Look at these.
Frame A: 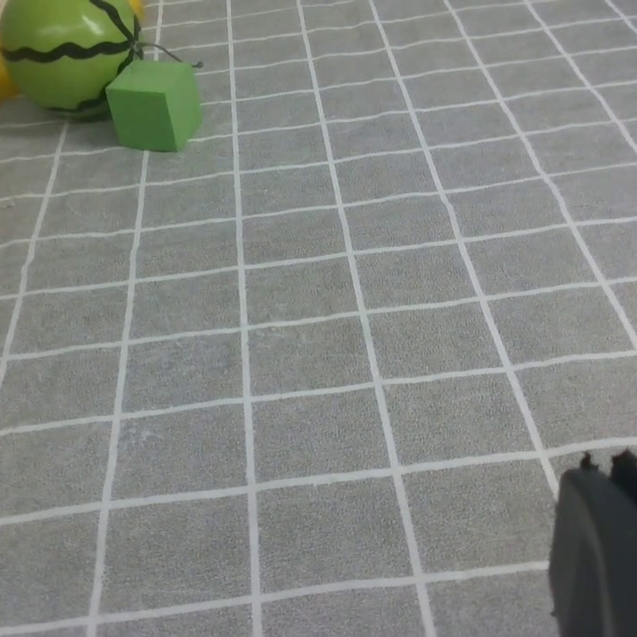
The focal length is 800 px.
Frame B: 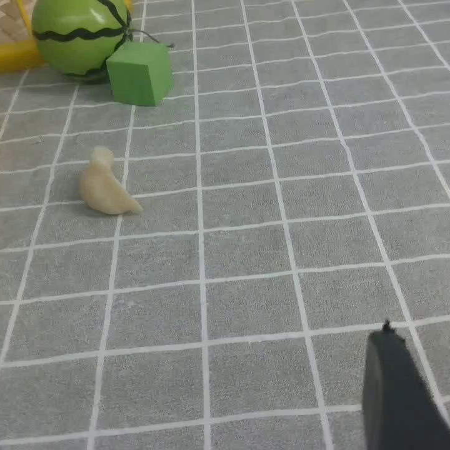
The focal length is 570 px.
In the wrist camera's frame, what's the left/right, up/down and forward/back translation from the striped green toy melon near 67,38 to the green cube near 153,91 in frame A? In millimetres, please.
45 millimeters to the right, then 29 millimeters down, then 6 millimeters back
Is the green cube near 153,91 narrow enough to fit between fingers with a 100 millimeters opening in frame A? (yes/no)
Yes
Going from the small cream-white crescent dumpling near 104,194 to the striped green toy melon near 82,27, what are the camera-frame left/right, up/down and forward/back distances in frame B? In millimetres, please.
33 millimeters to the left, then 128 millimeters up, then 81 millimeters forward
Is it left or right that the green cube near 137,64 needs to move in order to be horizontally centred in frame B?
Right
